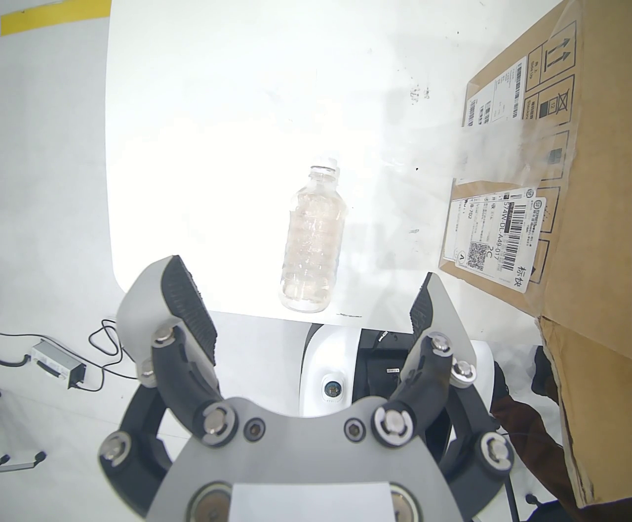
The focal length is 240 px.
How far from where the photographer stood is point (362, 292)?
33.5cm

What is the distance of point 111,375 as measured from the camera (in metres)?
1.121

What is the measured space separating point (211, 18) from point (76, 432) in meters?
1.990

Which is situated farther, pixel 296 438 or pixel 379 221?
pixel 379 221

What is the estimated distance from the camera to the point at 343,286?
0.334 metres

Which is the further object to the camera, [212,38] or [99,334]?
[99,334]

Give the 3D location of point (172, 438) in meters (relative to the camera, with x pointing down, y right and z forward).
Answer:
(0.903, -0.699, 1.158)

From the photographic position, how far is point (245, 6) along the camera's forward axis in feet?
0.869

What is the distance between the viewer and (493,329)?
1.096 feet

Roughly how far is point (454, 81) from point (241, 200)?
305 mm

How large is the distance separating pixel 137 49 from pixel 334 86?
0.264 m

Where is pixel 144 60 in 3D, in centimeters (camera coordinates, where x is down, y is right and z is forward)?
(-26.5, -21.3, 28.3)

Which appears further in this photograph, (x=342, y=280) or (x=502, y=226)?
(x=342, y=280)

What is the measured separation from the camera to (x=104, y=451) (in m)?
0.062

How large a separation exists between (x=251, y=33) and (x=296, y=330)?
3.138ft

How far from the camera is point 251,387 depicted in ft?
3.578

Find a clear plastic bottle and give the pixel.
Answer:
(313,246)

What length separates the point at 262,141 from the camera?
0.299m

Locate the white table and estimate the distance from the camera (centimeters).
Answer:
(221, 98), 29.0 centimeters
